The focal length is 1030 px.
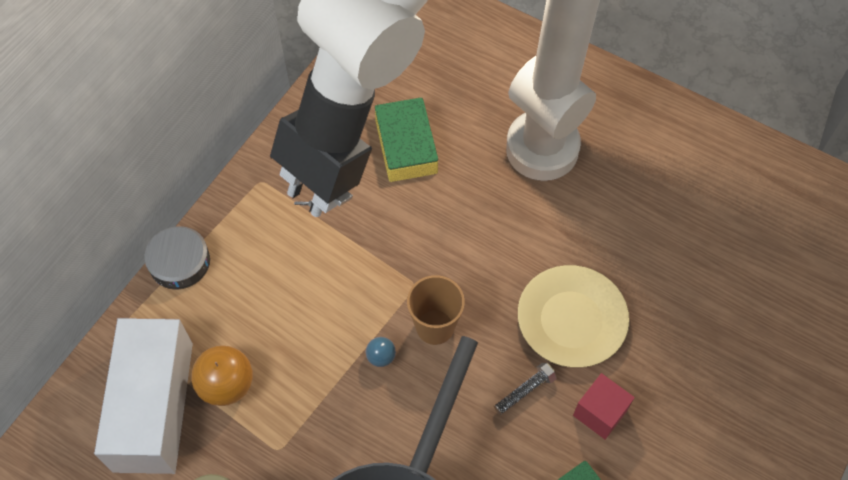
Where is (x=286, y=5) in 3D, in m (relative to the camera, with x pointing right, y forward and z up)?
(-0.383, 2.869, 0.654)

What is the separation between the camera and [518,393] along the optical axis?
1.33 meters

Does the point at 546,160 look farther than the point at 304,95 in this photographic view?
Yes

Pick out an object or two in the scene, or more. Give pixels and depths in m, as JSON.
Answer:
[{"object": "ball", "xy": [380, 351], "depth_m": 1.337}, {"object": "cup", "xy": [435, 308], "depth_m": 1.397}]

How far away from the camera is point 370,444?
1.32m

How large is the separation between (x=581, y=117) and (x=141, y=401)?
68.7cm

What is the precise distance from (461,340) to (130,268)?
105.8cm

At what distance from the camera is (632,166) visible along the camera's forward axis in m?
1.51

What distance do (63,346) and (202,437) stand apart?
2.580ft

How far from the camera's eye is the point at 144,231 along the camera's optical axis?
80.89 inches

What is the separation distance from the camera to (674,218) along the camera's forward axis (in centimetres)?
147.3

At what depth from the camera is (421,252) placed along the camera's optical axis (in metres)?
1.45

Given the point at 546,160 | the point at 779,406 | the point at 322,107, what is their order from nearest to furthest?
the point at 322,107, the point at 779,406, the point at 546,160

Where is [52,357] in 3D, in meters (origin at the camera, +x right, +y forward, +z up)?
(-0.713, 1.974, -0.225)

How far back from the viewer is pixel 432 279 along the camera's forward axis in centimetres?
133.9

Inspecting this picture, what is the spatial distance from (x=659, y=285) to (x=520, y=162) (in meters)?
0.26

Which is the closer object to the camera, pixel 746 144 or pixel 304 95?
pixel 304 95

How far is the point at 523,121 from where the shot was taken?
150.9 cm
